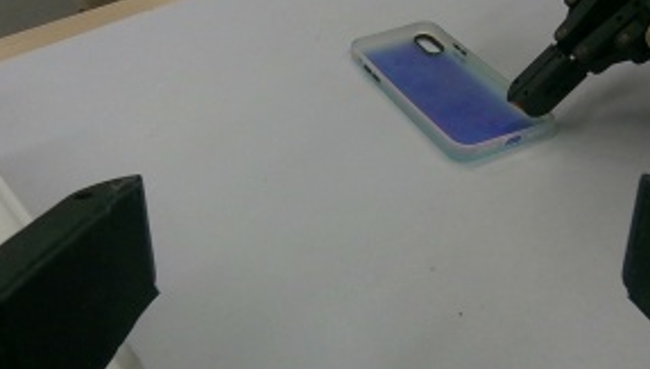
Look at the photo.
### Which is nearer to the camera, would you say: pixel (x=69, y=313) or pixel (x=621, y=191)?
pixel (x=69, y=313)

### Of the two, pixel (x=60, y=7) and pixel (x=608, y=64), which is closest to the camera?
pixel (x=608, y=64)

### Please report the distance between the lens and pixel (x=241, y=193).
26.6 cm

### Pixel (x=408, y=136) or pixel (x=60, y=91): which one is nearer the camera?
pixel (x=408, y=136)

